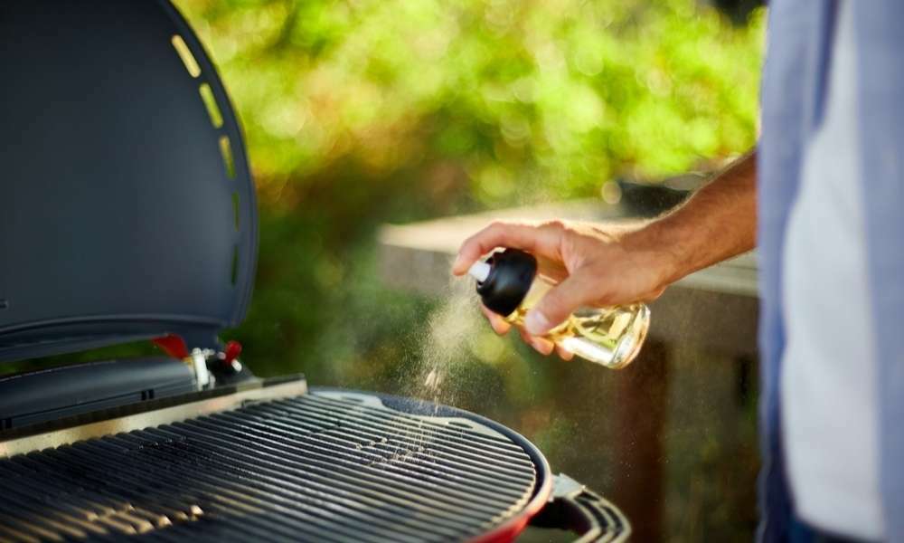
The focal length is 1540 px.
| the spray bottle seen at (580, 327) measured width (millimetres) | 45 |
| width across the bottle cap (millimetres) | 49 |
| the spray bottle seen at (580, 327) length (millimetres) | 148 |
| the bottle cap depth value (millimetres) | 1126 |
